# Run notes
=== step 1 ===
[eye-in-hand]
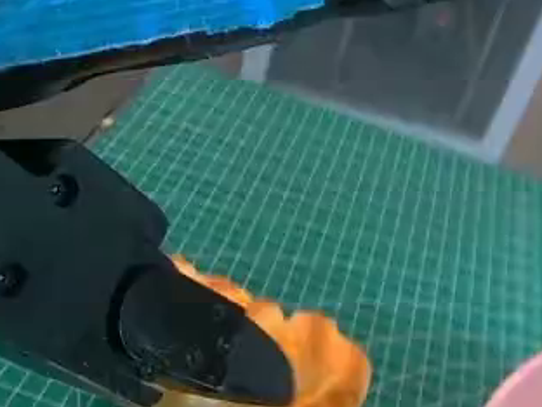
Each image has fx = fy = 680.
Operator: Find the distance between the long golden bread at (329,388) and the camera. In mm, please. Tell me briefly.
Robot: Looks like 262 mm.
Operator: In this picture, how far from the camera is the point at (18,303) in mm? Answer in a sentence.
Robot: It's roughly 81 mm from the lens.
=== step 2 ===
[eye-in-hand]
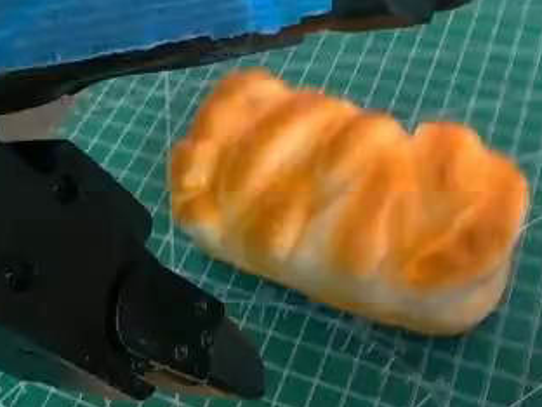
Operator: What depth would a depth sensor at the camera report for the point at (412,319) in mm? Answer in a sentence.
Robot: It's about 196 mm away.
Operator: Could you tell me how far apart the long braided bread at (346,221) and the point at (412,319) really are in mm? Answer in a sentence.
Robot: I'd say 34 mm.
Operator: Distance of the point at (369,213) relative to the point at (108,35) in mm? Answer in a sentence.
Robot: They're about 136 mm apart.
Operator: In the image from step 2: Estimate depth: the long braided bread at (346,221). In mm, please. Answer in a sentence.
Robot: That's 193 mm.
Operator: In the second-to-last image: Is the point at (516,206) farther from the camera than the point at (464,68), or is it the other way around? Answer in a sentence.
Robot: The point at (464,68), it's more distant.
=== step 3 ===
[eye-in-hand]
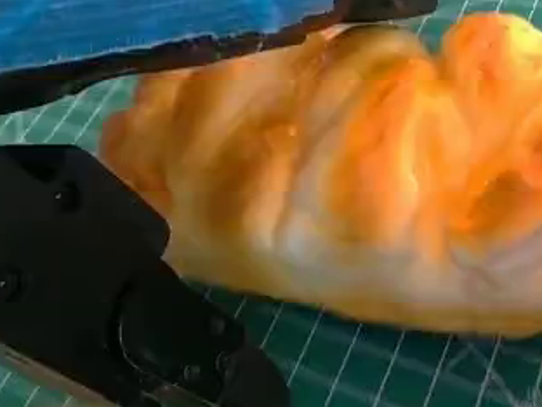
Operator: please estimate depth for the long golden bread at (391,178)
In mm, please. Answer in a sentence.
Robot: It's 115 mm away.
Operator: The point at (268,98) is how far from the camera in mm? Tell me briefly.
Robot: Somewhere near 132 mm.
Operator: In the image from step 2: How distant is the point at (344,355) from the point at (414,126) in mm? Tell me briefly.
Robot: About 93 mm apart.
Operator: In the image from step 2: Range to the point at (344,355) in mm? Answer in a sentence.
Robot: The depth is 217 mm.
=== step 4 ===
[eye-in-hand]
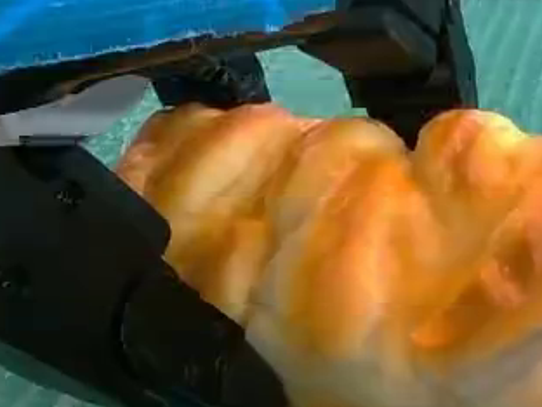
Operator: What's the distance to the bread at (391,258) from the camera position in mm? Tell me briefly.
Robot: About 110 mm from the camera.
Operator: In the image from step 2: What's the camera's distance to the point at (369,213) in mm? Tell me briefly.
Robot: Estimated at 191 mm.
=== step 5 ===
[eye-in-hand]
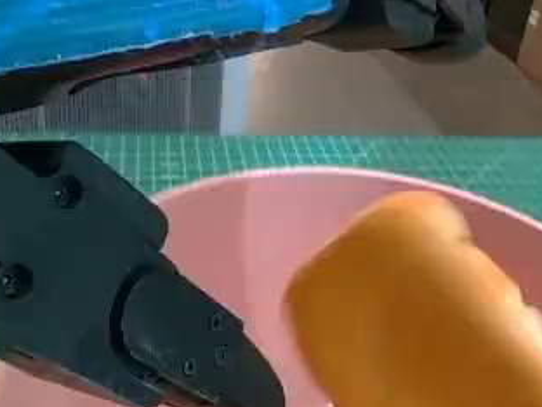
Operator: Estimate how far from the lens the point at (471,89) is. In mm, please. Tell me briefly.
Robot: 2308 mm from the camera.
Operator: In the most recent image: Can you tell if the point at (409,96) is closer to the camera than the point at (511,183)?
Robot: no
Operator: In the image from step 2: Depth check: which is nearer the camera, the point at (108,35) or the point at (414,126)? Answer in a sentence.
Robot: The point at (108,35) is closer to the camera.
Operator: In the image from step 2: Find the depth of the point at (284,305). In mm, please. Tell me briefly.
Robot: 230 mm from the camera.
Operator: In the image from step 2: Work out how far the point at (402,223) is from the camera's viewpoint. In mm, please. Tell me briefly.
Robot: 188 mm, roughly.
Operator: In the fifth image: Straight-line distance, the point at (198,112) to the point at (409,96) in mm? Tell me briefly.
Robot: Close to 1108 mm.
